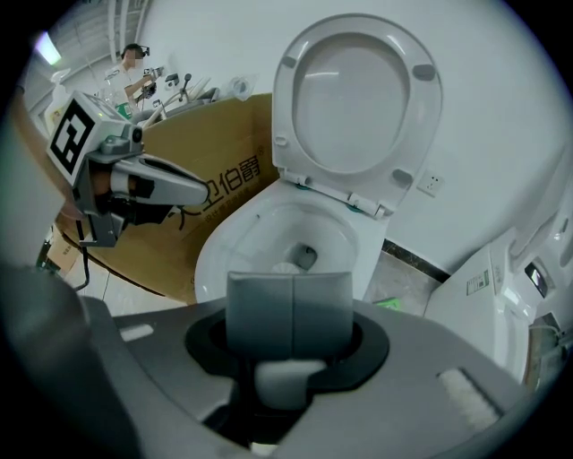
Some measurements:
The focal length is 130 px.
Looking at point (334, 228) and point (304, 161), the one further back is point (334, 228).
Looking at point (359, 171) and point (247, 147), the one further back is point (247, 147).
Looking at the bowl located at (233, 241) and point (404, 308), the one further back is point (404, 308).
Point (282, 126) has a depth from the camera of 29.9 cm.
